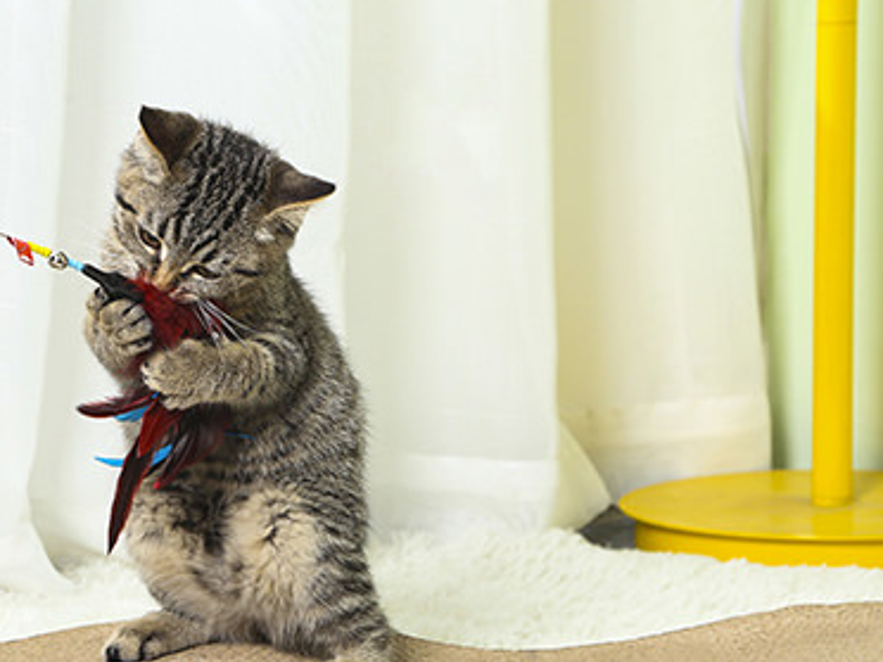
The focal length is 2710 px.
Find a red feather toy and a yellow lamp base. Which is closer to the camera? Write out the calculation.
Red feather toy: pixel (155, 416), depth ≈ 103.2 cm
Yellow lamp base: pixel (841, 527), depth ≈ 138.2 cm
Compare the depths: 103.2 < 138.2
Answer: red feather toy
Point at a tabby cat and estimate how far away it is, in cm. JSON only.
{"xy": [271, 397], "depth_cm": 103.5}
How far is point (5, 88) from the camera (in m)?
1.280
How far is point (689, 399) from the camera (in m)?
1.548
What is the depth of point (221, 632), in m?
1.094
